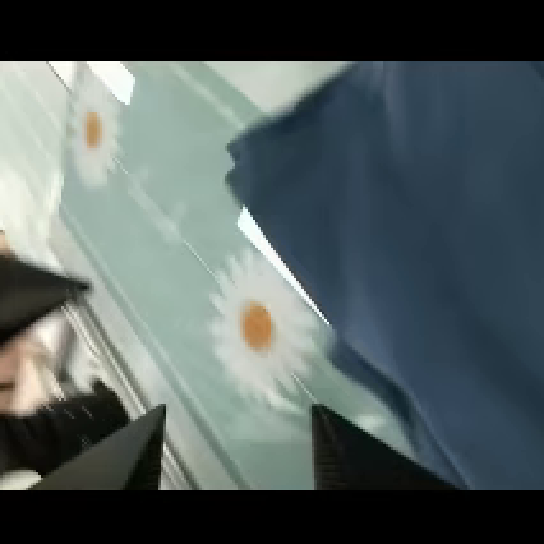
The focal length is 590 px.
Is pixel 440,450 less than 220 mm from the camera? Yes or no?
No.

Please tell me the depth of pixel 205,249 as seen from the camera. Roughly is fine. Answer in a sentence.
Pixel 205,249 is at a depth of 470 mm.

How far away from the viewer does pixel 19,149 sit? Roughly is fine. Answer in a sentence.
Along the camera's viewing axis, pixel 19,149 is 787 mm out.

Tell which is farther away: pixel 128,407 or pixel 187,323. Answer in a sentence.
Depth comparison of pixel 128,407 and pixel 187,323: the farther is pixel 128,407.

